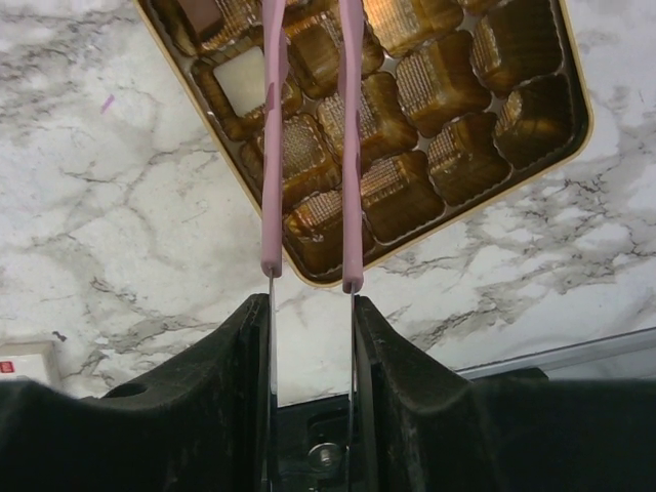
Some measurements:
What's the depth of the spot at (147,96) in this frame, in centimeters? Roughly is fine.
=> approx. 25cm
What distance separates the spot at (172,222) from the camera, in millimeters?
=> approx. 278mm
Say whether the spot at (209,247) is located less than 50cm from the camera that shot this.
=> yep
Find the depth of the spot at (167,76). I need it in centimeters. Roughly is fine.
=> approx. 25cm
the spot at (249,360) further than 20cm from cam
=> nope
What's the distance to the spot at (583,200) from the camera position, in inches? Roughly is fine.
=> approx. 13in
